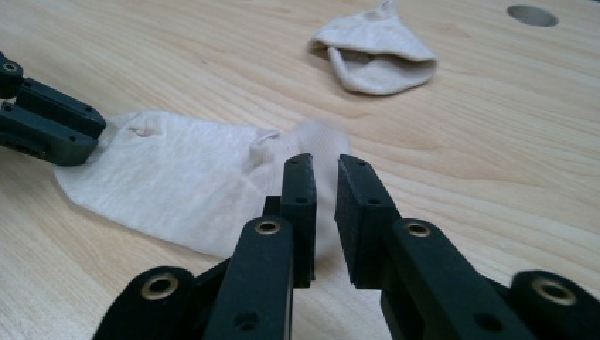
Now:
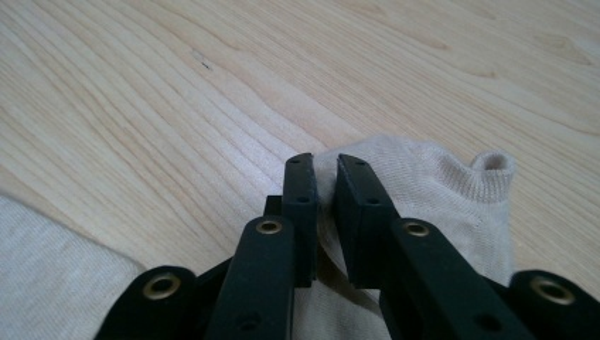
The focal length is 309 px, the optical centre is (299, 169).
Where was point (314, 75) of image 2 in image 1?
[276, 60]
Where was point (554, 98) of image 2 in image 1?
[442, 57]
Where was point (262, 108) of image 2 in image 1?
[243, 79]
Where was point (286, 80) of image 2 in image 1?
[257, 64]
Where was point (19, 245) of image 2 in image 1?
[102, 154]
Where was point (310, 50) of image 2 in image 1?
[272, 47]
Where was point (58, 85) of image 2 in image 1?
[111, 80]
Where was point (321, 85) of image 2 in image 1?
[281, 64]
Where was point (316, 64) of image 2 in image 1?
[276, 54]
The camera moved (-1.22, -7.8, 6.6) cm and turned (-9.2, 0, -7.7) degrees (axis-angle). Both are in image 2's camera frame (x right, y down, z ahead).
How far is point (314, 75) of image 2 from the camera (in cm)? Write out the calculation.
Match in image 1: (276, 60)
Lens distortion: small
Corrected for the turn = (276, 60) rotated by (9.2, 0, 7.7) degrees = (294, -2)
Shift in y = -2 − 75 = -77 px
Pixels from centre = -2 − 169 = -171 px
Depth = (focal length × move down − pixels from centre × move ahead) / shift = (309 × (-7.8) − (-171) × 6.6) / (-77) = (-2410.2 − (-1128.6)) / (-77) = -1281.6 / (-77) = 16.6 cm
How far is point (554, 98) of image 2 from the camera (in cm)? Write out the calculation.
Match in image 1: (442, 57)
Lens distortion: small
Corrected for the turn = (442, 57) rotated by (9.2, 0, 7.7) degrees = (470, 19)
Shift in x = 470 − 554 = -84 px
Pixels from centre = 470 − 299 = 171 px
Depth = (focal length × move right − pixels from centre × move ahead) / shift = (309 × (-1.22) − 171 × 6.6) / (-84) = (-376.98 − 1128.6) / (-84) = -1505.58 / (-84) = 17.9 cm
